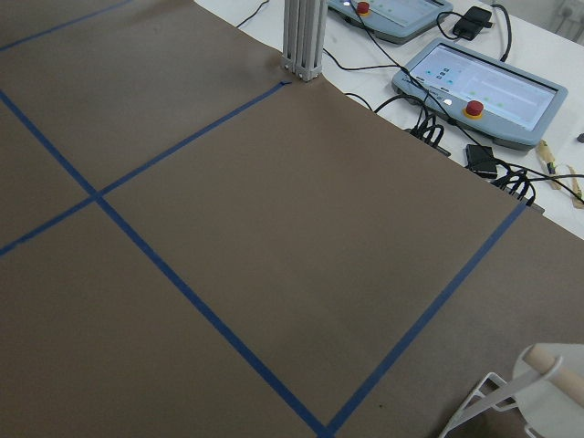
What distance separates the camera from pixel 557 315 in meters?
0.474

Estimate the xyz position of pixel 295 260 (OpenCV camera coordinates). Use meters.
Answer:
(0.003, 0.052, 0.506)

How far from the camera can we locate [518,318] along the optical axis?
470 mm

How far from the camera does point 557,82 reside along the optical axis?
2.980 feet

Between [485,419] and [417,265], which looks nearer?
[485,419]

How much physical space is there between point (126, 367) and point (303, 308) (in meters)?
0.191

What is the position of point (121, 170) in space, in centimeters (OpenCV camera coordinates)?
(-23.7, -6.6, 58.4)

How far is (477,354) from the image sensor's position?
444 millimetres

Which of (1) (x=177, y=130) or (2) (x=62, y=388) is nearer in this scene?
(2) (x=62, y=388)

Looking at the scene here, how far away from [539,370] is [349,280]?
241mm

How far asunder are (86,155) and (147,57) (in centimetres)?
24.8

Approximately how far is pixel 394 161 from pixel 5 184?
535mm

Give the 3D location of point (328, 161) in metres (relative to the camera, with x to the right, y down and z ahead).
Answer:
(0.052, -0.080, 0.606)

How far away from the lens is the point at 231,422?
398mm

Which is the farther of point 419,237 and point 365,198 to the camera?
point 365,198

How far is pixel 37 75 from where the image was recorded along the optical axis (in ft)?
2.317

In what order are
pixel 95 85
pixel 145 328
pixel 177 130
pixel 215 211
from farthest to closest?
pixel 95 85 > pixel 177 130 > pixel 215 211 > pixel 145 328

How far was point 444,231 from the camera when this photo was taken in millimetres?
538

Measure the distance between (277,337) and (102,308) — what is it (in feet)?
0.638

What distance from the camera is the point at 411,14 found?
1.009m

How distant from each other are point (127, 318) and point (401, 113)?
631 millimetres

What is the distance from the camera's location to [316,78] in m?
0.703

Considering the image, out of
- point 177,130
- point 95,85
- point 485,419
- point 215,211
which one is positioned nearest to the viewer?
point 485,419
